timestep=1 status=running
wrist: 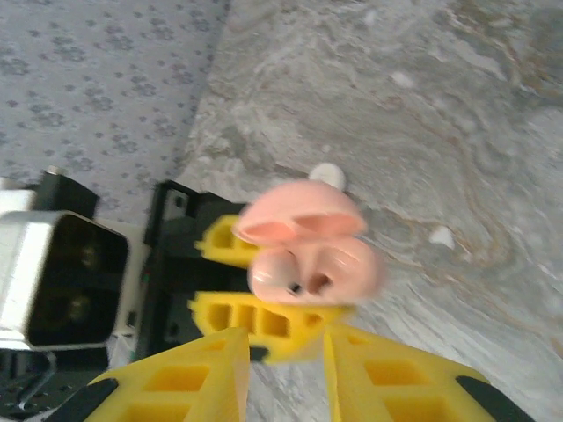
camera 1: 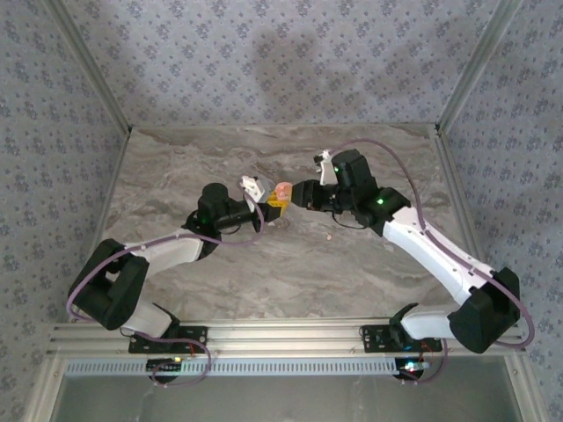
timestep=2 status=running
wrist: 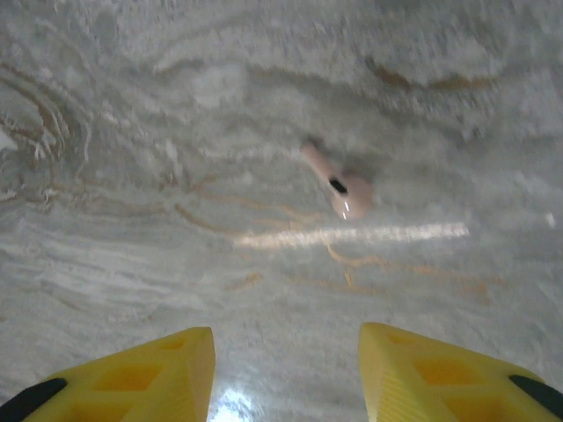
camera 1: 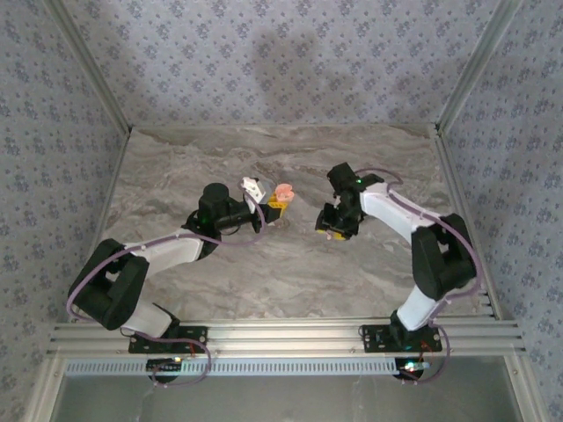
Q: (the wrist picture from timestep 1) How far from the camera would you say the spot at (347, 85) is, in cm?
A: 42.5
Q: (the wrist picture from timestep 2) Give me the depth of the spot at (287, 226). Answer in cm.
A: 14.9
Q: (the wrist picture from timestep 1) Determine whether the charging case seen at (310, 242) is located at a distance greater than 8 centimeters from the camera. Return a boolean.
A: true
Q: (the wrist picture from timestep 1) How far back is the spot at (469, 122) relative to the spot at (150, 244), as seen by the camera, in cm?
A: 13.9
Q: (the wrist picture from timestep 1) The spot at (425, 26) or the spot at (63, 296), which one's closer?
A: spot at (63, 296)
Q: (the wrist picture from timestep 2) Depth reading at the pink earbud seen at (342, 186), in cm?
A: 12.0
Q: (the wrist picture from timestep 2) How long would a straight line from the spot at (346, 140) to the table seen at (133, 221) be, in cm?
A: 11.6
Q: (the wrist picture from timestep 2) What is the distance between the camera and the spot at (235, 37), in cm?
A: 12.0
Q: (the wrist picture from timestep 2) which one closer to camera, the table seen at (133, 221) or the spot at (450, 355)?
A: spot at (450, 355)
